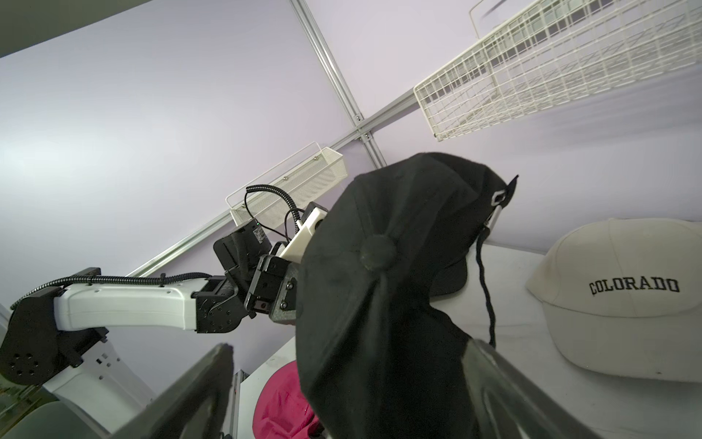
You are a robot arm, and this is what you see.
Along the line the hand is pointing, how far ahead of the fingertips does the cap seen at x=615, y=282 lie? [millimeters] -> About 193 millimeters, forward only.
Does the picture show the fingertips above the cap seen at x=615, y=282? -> No.
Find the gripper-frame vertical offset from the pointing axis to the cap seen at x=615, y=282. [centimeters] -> Shift 13.2 centimeters down.
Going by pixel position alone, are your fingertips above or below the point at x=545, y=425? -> In the picture, the fingertips are above the point at x=545, y=425.
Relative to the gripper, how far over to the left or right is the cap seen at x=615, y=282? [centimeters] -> I'd say 35.3 centimeters to the right.
